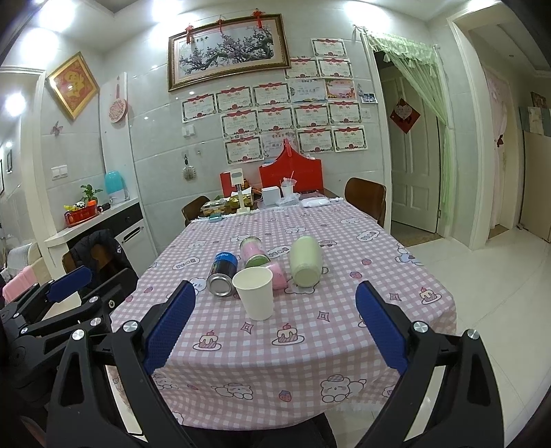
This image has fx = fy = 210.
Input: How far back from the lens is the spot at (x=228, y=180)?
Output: 141 cm
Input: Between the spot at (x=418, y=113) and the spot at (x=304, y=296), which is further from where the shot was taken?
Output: the spot at (x=418, y=113)
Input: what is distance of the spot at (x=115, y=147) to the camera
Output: 138 cm
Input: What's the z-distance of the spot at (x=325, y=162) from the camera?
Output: 156 cm
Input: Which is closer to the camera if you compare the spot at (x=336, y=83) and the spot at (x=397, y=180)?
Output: the spot at (x=336, y=83)
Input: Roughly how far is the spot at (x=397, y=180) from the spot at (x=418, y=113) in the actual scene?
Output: 90 cm
